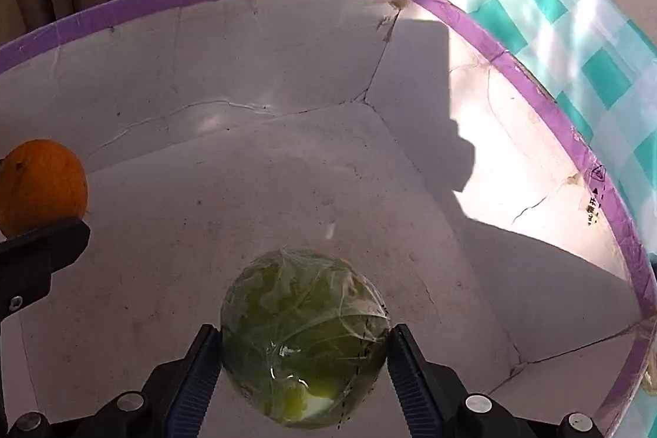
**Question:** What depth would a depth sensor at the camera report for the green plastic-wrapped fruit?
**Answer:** 9.5 cm

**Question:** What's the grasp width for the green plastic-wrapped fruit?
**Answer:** 5.3 cm

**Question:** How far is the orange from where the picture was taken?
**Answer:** 8.8 cm

